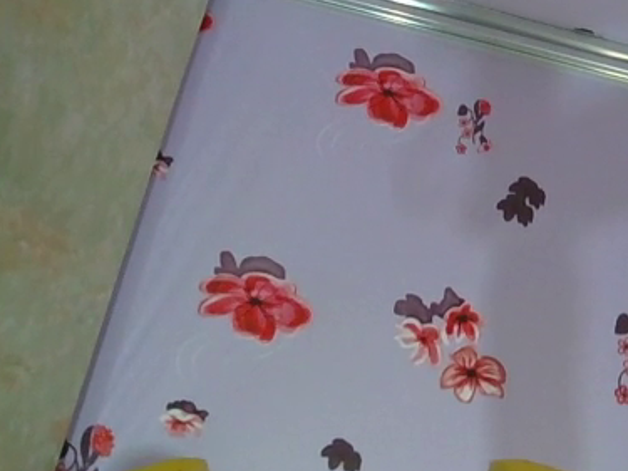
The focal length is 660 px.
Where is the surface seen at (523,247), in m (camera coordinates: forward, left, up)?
(0.717, -0.231, -0.013)

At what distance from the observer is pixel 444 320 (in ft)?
2.296

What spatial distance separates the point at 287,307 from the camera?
698mm

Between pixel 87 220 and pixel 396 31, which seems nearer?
pixel 87 220

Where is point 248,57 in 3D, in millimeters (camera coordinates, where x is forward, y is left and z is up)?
(753, 74, 201)

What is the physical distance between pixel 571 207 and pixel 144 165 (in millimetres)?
462

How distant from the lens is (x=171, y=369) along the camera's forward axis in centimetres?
68.3

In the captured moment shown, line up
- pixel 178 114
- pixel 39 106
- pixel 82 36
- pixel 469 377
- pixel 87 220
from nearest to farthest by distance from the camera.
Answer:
pixel 39 106 < pixel 82 36 < pixel 87 220 < pixel 469 377 < pixel 178 114

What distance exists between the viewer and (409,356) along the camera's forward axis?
2.269 feet

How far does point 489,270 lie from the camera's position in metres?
0.711

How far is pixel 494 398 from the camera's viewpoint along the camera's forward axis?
68.5 centimetres

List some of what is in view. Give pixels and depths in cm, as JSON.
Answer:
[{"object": "flowered wall", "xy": [525, 195], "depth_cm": 72.8}]

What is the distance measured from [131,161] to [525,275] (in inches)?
16.74

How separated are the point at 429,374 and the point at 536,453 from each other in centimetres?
13.8

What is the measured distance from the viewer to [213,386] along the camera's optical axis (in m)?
0.680

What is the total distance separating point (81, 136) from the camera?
0.491 meters

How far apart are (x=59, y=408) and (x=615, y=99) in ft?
2.209
